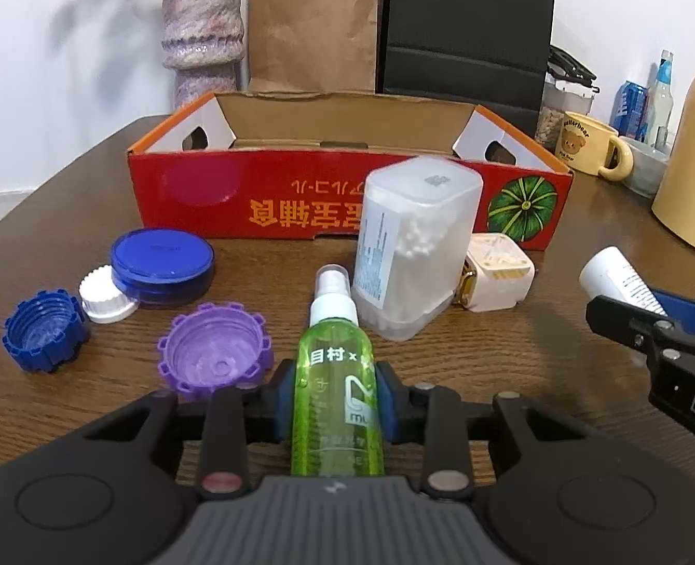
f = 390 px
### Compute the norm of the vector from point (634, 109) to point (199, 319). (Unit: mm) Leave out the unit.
817

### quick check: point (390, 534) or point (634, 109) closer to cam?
point (390, 534)

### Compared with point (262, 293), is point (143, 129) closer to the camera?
No

